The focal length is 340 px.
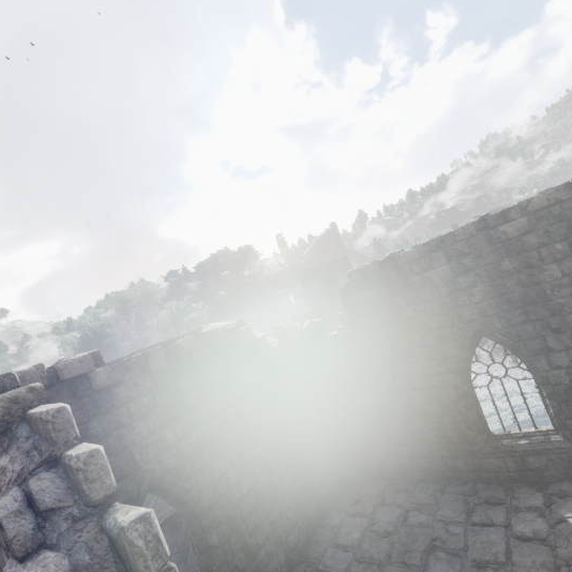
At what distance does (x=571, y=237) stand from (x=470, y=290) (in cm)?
239

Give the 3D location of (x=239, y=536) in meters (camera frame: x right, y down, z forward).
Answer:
(-1.10, 5.85, 8.10)

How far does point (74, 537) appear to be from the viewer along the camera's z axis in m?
2.32

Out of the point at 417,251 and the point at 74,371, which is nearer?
the point at 74,371

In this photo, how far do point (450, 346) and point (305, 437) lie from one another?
17.0 ft

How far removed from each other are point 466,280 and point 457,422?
13.5 feet

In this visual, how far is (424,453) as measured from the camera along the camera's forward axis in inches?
418

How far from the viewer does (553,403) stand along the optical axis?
869 cm

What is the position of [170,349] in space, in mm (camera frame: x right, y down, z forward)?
(-2762, 1530, 8154)

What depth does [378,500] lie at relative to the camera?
10489mm

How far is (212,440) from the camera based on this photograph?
823cm

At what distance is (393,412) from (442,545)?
3.43 metres

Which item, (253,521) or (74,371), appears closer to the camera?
(74,371)

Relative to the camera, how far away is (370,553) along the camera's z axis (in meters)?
8.72

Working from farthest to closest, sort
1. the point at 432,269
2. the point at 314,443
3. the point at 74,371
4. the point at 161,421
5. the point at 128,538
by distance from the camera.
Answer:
the point at 314,443 > the point at 432,269 > the point at 161,421 > the point at 74,371 > the point at 128,538

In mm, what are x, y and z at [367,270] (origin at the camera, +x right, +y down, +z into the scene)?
(2498, -468, 10570)

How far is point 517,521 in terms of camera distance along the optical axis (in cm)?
824

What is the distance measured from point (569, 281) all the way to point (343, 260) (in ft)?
100

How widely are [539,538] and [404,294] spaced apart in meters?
6.11

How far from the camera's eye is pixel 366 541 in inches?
359

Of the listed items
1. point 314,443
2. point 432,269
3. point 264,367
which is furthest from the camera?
point 314,443

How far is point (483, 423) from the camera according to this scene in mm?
9820

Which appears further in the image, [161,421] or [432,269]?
[432,269]
